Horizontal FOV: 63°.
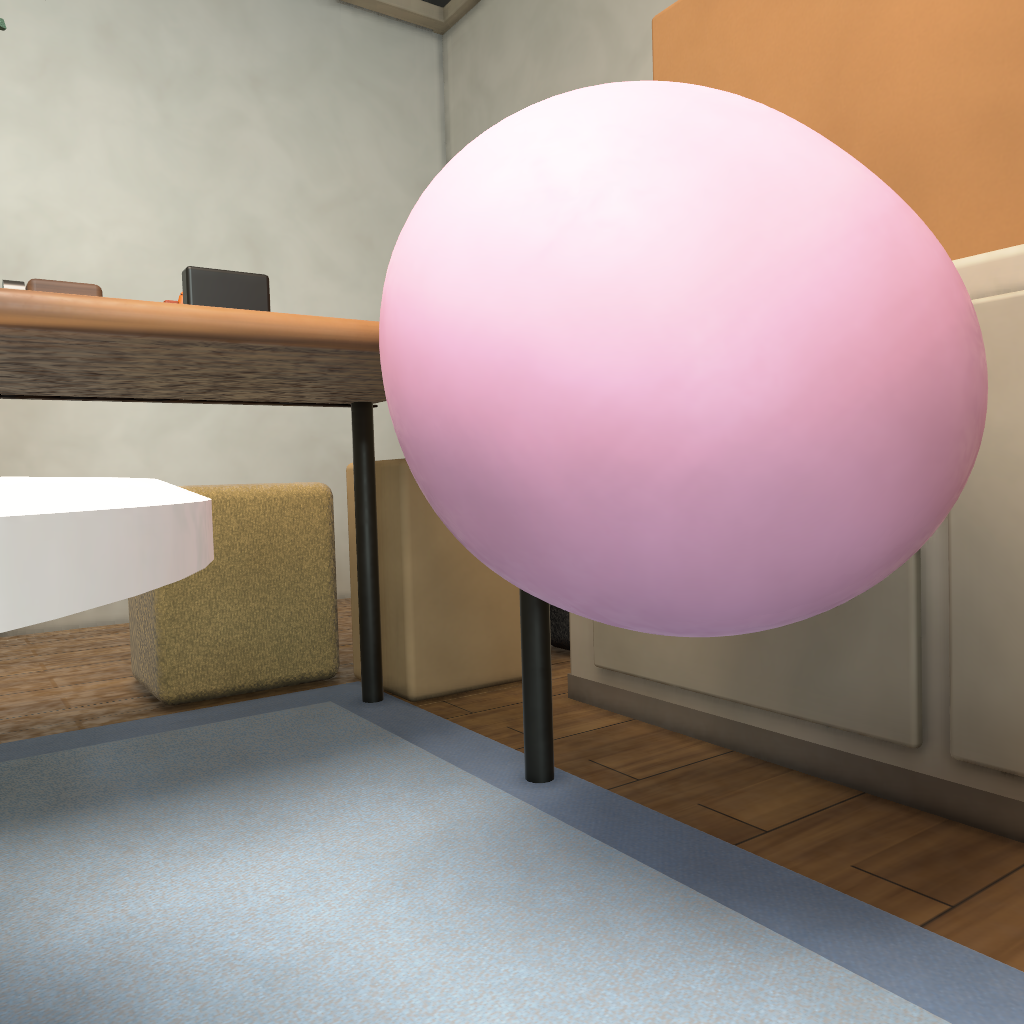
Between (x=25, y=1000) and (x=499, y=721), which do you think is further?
(x=499, y=721)

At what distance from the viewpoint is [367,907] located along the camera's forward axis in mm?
1024

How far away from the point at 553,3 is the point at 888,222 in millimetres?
3228

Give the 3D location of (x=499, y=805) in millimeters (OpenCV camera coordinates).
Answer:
(-20, 467, 1332)

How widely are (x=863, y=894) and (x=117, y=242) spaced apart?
11.390 feet

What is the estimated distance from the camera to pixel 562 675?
229.5 centimetres

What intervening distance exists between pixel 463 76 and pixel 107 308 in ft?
11.79

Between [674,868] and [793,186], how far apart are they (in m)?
0.85

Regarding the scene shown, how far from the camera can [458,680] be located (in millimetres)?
2115

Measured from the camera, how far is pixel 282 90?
3762 millimetres

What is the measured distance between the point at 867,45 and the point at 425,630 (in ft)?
5.00

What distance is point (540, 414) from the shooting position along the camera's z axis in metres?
0.80

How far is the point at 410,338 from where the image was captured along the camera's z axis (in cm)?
88.4

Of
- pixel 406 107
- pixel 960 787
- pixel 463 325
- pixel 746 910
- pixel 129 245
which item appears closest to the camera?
pixel 463 325

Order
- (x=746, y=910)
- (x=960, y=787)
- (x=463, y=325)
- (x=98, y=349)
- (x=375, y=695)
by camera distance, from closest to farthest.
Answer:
(x=463, y=325)
(x=746, y=910)
(x=98, y=349)
(x=960, y=787)
(x=375, y=695)

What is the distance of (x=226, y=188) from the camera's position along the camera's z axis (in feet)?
11.91

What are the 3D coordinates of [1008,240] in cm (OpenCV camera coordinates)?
(79.6, -43.5, 134.4)

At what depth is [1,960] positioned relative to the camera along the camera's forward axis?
932 millimetres

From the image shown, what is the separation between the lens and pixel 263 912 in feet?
3.35

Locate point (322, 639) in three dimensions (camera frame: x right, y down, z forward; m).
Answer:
(-0.515, 0.346, 2.277)

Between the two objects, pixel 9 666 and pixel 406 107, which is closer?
pixel 9 666

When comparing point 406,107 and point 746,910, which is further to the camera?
point 406,107

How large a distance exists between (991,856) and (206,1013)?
3.349 feet
